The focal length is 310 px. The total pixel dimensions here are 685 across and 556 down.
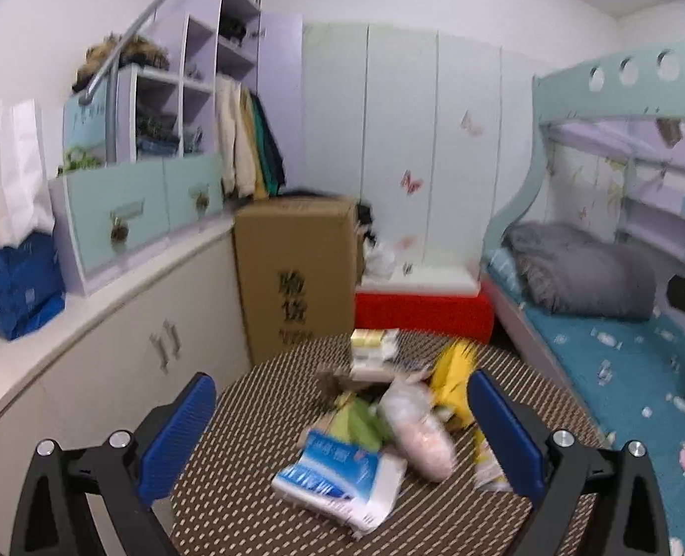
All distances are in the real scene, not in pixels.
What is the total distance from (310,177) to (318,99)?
466 mm

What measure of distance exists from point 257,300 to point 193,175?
1.807ft

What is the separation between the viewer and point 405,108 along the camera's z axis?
149.4cm

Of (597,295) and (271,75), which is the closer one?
(597,295)

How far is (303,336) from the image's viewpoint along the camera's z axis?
1248 millimetres

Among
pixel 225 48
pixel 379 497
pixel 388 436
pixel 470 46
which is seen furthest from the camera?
pixel 470 46

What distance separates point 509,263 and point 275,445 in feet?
5.27

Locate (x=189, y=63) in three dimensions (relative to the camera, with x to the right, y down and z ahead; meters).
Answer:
(-0.631, -0.902, 0.925)

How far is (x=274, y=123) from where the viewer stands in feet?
4.91

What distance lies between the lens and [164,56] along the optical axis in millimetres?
685

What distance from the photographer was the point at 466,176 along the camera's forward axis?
5.258 ft

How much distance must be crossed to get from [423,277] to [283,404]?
135.9 centimetres

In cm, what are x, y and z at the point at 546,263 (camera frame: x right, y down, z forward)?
(95.3, -7.5, 120.4)

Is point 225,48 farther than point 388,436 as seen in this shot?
Yes

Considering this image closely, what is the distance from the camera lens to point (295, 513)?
0.24 metres

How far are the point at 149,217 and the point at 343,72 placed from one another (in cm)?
132.5

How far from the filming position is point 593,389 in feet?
2.31

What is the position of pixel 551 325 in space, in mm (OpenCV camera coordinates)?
(898, 197, 1079)

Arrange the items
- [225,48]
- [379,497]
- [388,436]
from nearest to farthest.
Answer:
1. [379,497]
2. [388,436]
3. [225,48]

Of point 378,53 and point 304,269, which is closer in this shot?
point 304,269

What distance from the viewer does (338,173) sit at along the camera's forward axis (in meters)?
1.67

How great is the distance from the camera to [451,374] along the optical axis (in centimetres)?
31.5

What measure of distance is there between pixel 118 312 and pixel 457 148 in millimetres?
1728
